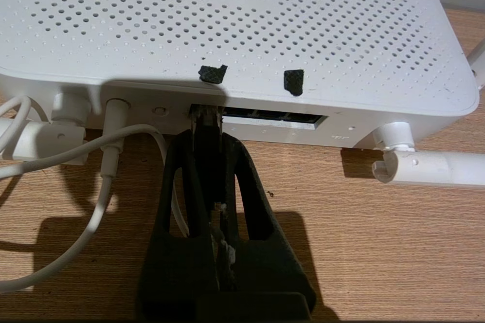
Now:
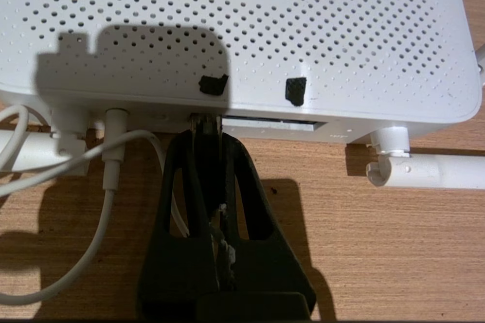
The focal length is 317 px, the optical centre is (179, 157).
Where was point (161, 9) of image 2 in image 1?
[162, 10]
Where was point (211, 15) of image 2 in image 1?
[209, 16]
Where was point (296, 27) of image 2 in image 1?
[291, 28]
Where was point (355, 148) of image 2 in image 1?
[350, 155]
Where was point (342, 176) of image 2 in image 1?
[338, 182]
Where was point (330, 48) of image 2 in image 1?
[324, 46]
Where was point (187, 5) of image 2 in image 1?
[186, 7]
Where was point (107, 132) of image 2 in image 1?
[107, 125]
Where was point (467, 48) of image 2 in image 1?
[456, 50]
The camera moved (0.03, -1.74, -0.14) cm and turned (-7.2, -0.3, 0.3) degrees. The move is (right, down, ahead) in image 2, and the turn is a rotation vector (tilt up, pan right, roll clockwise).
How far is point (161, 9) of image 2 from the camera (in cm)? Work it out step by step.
In image 1: (162, 10)
Lens distortion: small
With the camera's turn undone = (162, 10) rotated by (7.2, 0.3, -0.3) degrees = (162, -42)
Disparity in y = -42 - 9 = -51 px
Pixels from centre = -42 - 157 = -199 px
Depth = (focal length * move down - pixels from centre * move ahead) / disparity = (317 * (-1.74) - (-199) * (-0.14)) / (-51) = (-551.58 - 27.86) / (-51) = -579.44 / (-51) = 11.4 cm
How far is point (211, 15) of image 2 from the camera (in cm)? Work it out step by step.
In image 1: (209, 16)
Lens distortion: small
With the camera's turn undone = (209, 16) rotated by (7.2, 0.3, -0.3) degrees = (212, -35)
Disparity in y = -35 - 15 = -50 px
Pixels from centre = -35 - 157 = -192 px
Depth = (focal length * move down - pixels from centre * move ahead) / disparity = (317 * (-1.74) - (-192) * (-0.14)) / (-50) = (-551.58 - 26.88) / (-50) = -578.46 / (-50) = 11.6 cm
